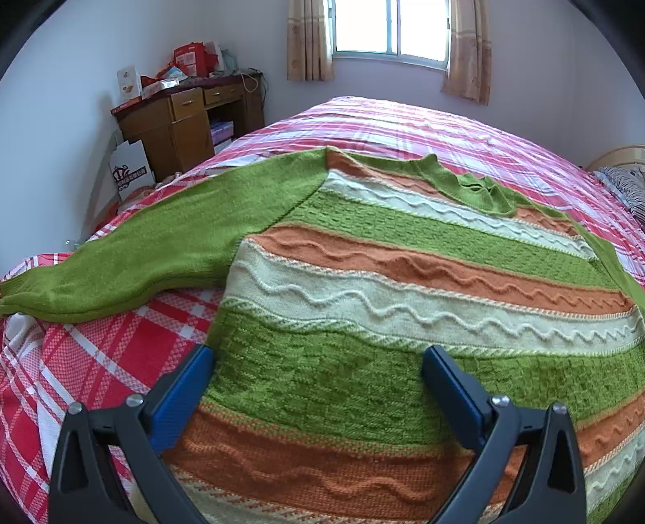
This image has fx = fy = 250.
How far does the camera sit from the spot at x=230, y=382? Approximately 88 millimetres.
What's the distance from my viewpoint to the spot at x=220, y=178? Approximately 214 millimetres.
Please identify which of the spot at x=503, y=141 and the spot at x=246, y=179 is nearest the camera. The spot at x=246, y=179.
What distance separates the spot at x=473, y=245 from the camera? Approximately 169 millimetres.
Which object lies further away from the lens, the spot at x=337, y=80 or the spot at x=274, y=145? The spot at x=337, y=80.
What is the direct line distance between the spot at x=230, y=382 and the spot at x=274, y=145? Approximately 329 millimetres.
